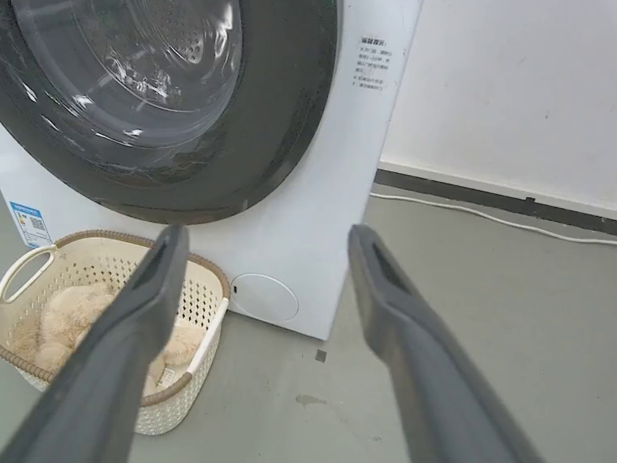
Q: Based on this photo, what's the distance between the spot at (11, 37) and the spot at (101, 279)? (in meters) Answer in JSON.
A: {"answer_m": 0.387}
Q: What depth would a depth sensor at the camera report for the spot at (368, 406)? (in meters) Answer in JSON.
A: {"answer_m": 0.630}
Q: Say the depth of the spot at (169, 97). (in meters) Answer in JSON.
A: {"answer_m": 0.495}
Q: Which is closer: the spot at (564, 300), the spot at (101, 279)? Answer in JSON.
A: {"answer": "spot at (101, 279)"}
